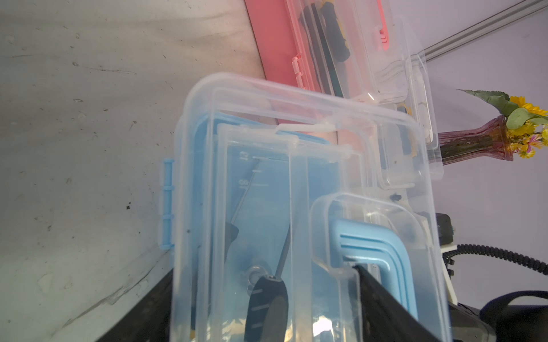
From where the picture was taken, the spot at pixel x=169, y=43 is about 187 mm away.
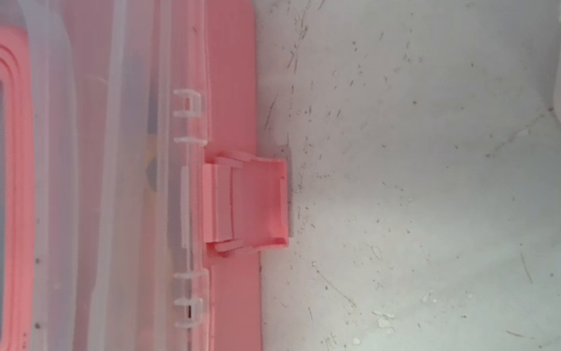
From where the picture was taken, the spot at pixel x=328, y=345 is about 208 mm away.
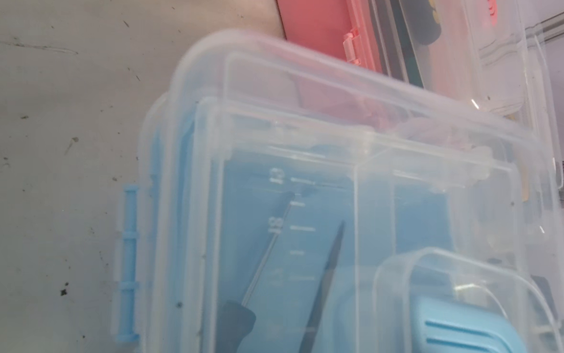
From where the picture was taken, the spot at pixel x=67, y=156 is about 146 mm away.
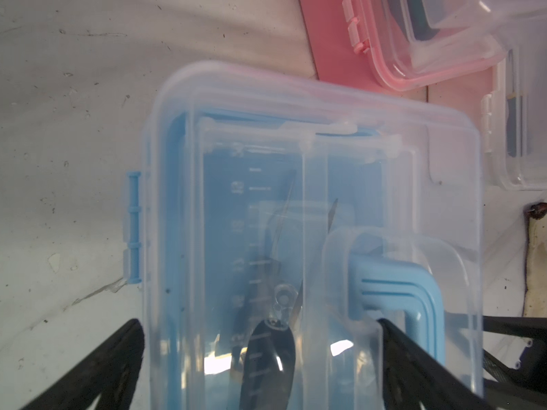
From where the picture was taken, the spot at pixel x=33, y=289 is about 141 mm away.
